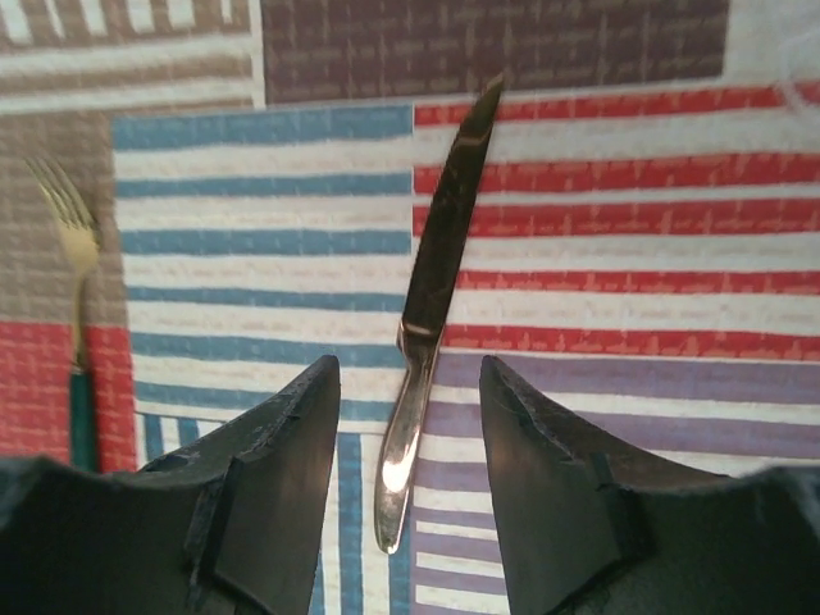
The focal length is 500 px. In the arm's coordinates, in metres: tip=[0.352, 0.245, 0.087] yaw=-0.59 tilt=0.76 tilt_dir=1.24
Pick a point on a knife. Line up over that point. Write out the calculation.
Knife: at (437, 265)
Going straight down, the gripper lands at: (445, 319)
Error right in the image ≈ -0.004 m
Error up in the image ≈ 0.024 m
Image right, in the arm's axes = (cos(yaw), sin(yaw)) = (cos(-0.59), sin(-0.59)) = (0.831, -0.556)
Image up, in the arm's axes = (-sin(yaw), cos(yaw)) = (0.556, 0.831)
Move = error right × image right + error up × image up = -0.004 × (0.831, -0.556) + 0.024 × (0.556, 0.831) = (0.010, 0.022) m
Target = tip + move = (0.352, 0.245) + (0.010, 0.022) = (0.362, 0.267) m
Length of the move = √(0.010² + 0.022²) = 0.024 m
Lined up before the move (within 0.02 m)? 0.024 ≥ 0.02, so no
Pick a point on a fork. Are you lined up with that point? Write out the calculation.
Fork: at (74, 223)
Going straight down, the gripper lands at: (445, 319)
Error right in the image ≈ -0.191 m
Error up in the image ≈ 0.041 m
Image right, in the arm's axes = (cos(yaw), sin(yaw)) = (cos(-0.59), sin(-0.59)) = (0.831, -0.556)
Image up, in the arm's axes = (-sin(yaw), cos(yaw)) = (0.556, 0.831)
Move = error right × image right + error up × image up = -0.191 × (0.831, -0.556) + 0.041 × (0.556, 0.831) = (-0.136, 0.140) m
Target = tip + move = (0.352, 0.245) + (-0.136, 0.140) = (0.216, 0.385) m
Length of the move = √((-0.136)² + 0.140²) = 0.195 m
Lined up (within 0.02 m)? 0.195 ≥ 0.02, so no
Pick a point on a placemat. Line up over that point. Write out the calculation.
Placemat: at (638, 269)
Going straight down, the gripper lands at: (445, 319)
Error right in the image ≈ 0.077 m
Error up in the image ≈ 0.024 m
Image right, in the arm's axes = (cos(yaw), sin(yaw)) = (cos(-0.59), sin(-0.59)) = (0.831, -0.556)
Image up, in the arm's axes = (-sin(yaw), cos(yaw)) = (0.556, 0.831)
Move = error right × image right + error up × image up = 0.077 × (0.831, -0.556) + 0.024 × (0.556, 0.831) = (0.077, -0.023) m
Target = tip + move = (0.352, 0.245) + (0.077, -0.023) = (0.429, 0.222) m
Length of the move = √(0.077² + (-0.023)²) = 0.080 m
Lined up before the move (within 0.02 m)? 0.080 ≥ 0.02, so no
